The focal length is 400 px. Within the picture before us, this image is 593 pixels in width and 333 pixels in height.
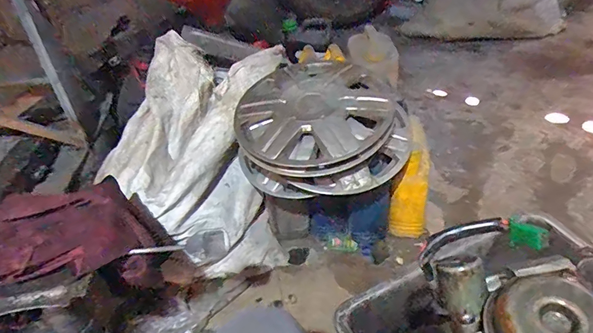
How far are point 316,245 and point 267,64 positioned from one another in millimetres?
487

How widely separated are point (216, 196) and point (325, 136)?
0.303 metres

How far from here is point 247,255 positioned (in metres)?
1.008

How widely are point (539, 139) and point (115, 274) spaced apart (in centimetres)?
131.7

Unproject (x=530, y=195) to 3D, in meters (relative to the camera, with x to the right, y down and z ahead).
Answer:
(0.658, 0.080, 1.125)

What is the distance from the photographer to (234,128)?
0.899 meters

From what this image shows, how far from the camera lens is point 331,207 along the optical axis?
3.475ft

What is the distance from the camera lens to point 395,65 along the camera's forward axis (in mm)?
1345

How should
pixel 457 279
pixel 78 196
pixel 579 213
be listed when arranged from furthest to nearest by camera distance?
pixel 579 213 → pixel 78 196 → pixel 457 279

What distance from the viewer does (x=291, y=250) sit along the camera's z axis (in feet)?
3.451

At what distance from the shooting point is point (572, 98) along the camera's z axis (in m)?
1.528

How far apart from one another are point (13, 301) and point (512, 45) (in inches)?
80.43

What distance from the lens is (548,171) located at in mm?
1192

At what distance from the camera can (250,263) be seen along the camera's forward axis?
100.8 centimetres

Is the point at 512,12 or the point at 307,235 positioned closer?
the point at 307,235

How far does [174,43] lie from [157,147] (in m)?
0.268

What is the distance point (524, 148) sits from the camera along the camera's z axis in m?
1.283

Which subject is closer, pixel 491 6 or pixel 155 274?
pixel 155 274

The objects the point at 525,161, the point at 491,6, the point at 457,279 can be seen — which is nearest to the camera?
the point at 457,279

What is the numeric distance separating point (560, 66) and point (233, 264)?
5.185ft

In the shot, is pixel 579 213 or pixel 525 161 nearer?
pixel 579 213

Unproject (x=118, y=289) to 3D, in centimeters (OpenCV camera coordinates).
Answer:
(-30.7, 21.2, 69.0)

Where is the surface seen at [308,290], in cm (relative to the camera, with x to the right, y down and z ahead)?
(3.0, 30.2, 97.7)
